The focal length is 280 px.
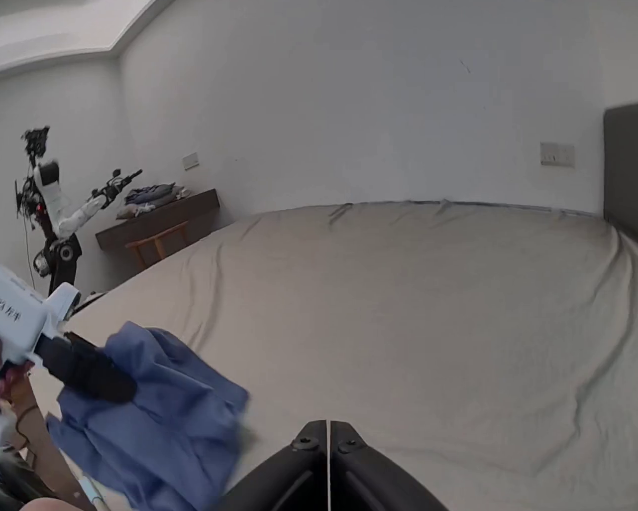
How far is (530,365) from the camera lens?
29.0cm

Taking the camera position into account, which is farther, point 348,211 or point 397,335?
point 348,211

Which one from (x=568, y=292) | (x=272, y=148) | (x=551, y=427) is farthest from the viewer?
(x=272, y=148)

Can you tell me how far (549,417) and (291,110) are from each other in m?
1.604

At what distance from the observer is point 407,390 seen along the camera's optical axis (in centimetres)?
31.1

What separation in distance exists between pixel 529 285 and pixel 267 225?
1135mm

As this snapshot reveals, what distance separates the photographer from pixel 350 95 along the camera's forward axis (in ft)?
4.153

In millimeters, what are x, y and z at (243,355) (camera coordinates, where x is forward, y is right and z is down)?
(443, -129, 164)

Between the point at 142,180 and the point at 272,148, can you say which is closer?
the point at 272,148

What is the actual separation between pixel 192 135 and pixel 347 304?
1818 mm

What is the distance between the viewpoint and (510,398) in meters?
0.254

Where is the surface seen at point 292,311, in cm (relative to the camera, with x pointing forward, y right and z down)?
(55.2, -5.3, 11.0)

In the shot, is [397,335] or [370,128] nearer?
[397,335]

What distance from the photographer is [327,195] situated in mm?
1528

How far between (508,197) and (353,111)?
836 millimetres

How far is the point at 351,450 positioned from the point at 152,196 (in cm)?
203.5

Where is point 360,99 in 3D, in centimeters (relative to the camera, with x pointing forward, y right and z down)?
(125.5, 18.9, -76.6)

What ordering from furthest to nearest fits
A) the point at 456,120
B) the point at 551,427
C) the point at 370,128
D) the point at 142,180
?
the point at 142,180 > the point at 370,128 > the point at 456,120 > the point at 551,427

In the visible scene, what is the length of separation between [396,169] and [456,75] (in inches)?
21.25

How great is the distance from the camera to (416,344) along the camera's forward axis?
1.283 ft

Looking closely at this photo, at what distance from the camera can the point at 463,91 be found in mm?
1031

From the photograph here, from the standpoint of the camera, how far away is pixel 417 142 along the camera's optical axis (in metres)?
1.218

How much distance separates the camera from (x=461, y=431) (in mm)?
236
